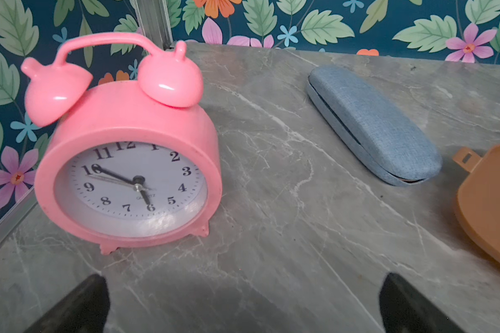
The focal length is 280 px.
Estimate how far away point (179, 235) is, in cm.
20.1
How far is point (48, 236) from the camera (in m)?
0.216
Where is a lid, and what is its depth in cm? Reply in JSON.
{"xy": [383, 130], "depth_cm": 24.5}
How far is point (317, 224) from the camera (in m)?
0.211
